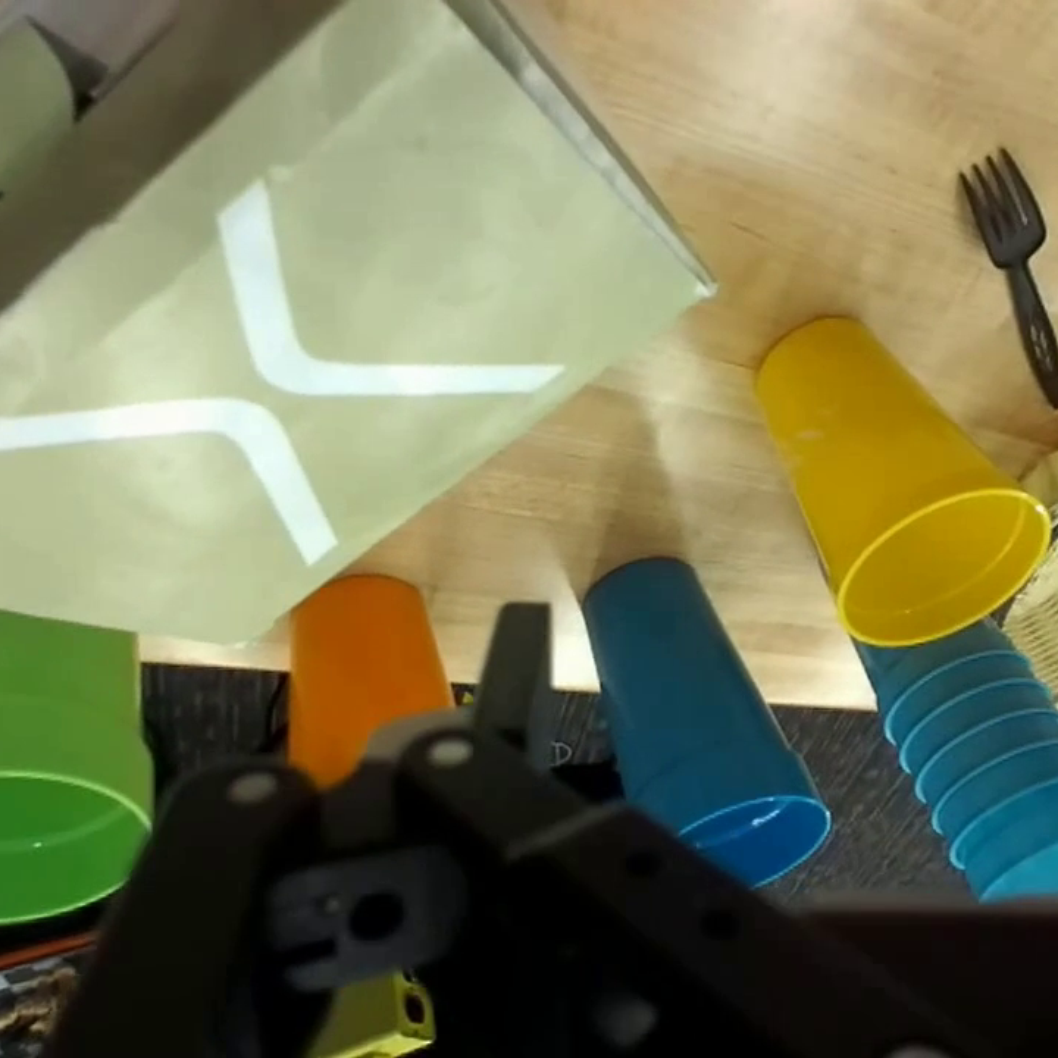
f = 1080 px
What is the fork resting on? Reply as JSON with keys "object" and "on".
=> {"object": "fork", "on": "wooden table"}
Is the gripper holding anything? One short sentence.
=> The gripper doesn't appear to be holding anything.
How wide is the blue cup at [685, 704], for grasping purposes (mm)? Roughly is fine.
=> 74 millimeters
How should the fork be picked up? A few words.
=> Grasp it across the handle.
